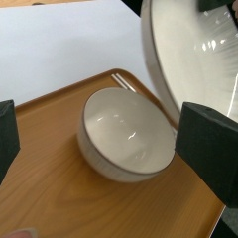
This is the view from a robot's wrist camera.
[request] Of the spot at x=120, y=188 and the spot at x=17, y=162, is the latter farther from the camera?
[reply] No
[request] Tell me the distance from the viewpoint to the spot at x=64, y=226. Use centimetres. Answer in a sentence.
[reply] In camera coordinates, the spot at x=64, y=226 has a depth of 21.2 cm.
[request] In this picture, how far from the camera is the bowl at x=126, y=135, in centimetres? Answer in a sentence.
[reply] Seen from the camera, the bowl at x=126, y=135 lies at a depth of 28.6 cm.
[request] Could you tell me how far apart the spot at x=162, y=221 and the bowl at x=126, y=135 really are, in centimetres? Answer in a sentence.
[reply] The real-world distance between the spot at x=162, y=221 and the bowl at x=126, y=135 is approximately 11.2 cm.
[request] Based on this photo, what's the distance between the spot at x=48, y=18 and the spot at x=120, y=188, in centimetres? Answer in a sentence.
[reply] Measured in 3D, the distance from the spot at x=48, y=18 to the spot at x=120, y=188 is 35.8 cm.
